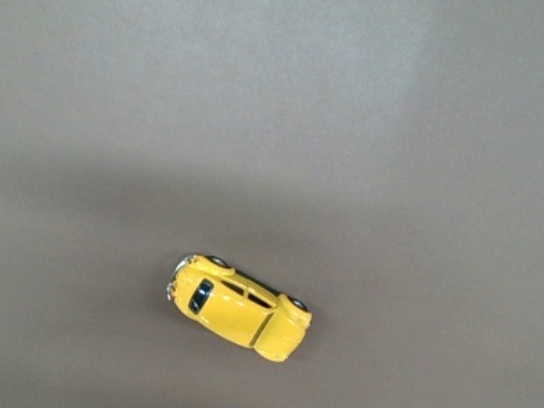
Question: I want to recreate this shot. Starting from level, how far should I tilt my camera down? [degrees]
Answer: 78

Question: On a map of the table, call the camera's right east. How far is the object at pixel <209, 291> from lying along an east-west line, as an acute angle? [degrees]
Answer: 33

